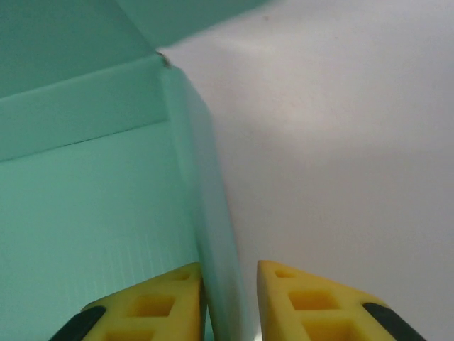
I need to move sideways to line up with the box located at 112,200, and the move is 2.1 inches left.
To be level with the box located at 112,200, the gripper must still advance 1.4 inches.
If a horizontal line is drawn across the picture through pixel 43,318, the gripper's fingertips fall above it.
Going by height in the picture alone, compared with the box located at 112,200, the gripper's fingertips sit lower.
